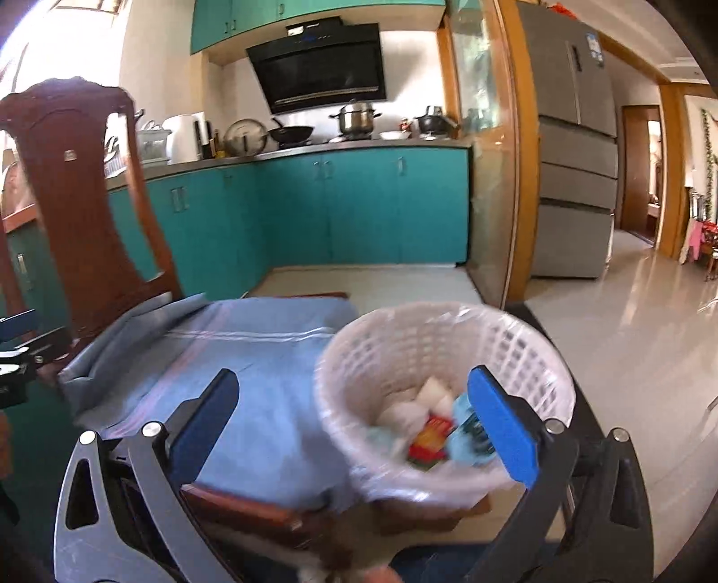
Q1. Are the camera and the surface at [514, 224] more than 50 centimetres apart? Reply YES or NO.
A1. YES

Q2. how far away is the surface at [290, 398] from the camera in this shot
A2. 30.1 centimetres

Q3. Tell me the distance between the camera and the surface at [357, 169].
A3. 147.9 centimetres

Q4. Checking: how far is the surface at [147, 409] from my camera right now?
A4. 27.8 centimetres

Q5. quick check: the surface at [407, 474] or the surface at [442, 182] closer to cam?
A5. the surface at [407, 474]

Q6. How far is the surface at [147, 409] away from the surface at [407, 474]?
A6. 34.7 centimetres

